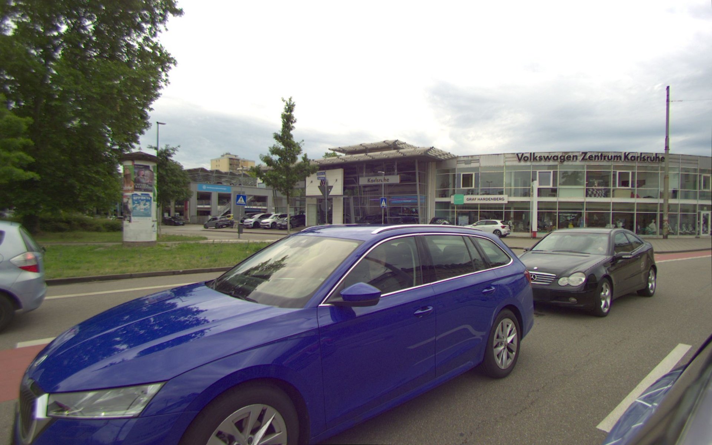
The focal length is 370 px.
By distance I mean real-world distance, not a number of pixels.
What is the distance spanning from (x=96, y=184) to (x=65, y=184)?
157cm

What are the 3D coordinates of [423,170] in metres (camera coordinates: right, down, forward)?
(7.29, -4.64, 37.31)

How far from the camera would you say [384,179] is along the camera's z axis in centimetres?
3632

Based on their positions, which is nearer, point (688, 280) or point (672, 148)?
point (688, 280)

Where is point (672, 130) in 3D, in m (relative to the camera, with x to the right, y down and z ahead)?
(26.70, -7.04, 30.64)

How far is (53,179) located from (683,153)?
157 feet

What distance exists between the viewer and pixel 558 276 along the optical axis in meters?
5.94

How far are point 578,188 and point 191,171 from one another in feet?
213

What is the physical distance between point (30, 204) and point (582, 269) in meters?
26.2

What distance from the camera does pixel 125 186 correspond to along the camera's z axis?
16.6 meters

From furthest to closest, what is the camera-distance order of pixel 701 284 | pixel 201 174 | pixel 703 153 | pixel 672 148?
pixel 201 174
pixel 703 153
pixel 672 148
pixel 701 284

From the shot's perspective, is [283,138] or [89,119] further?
[89,119]

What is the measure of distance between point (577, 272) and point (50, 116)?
90.3 ft

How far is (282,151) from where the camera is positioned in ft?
51.9

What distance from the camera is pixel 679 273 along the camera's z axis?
10.9 metres

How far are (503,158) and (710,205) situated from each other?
18917 millimetres

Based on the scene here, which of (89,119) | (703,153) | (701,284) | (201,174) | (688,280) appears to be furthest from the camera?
(201,174)

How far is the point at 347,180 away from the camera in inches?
1671

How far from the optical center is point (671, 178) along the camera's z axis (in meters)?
30.6

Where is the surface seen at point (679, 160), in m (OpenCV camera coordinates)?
(28.57, -4.86, 32.08)

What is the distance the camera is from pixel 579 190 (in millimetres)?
31855

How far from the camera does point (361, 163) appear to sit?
39.3m

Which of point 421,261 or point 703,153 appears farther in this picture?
point 703,153
